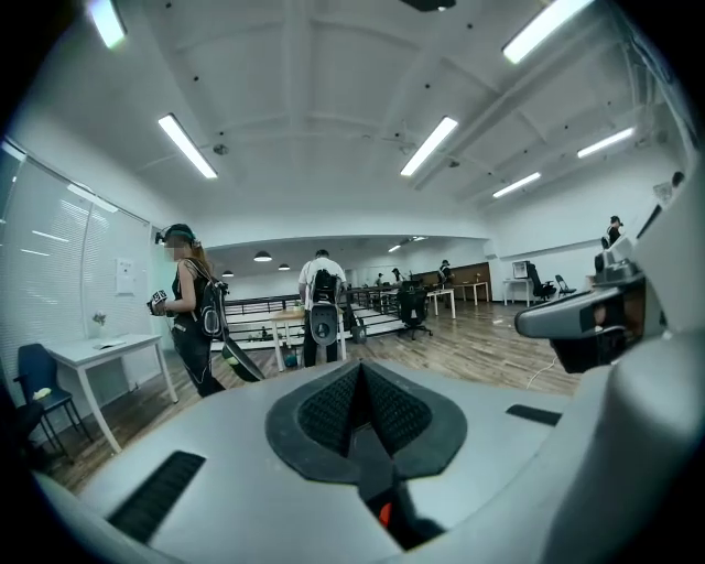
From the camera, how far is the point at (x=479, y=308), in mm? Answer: The point at (x=479, y=308) sits about 4180 millimeters away.
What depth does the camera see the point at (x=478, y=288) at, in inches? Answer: Depth: 197.7 inches.
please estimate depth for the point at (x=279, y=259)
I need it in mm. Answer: Roughly 5311 millimeters from the viewpoint.
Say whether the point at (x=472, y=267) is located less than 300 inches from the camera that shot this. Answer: yes
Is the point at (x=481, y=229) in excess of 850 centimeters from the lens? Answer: no
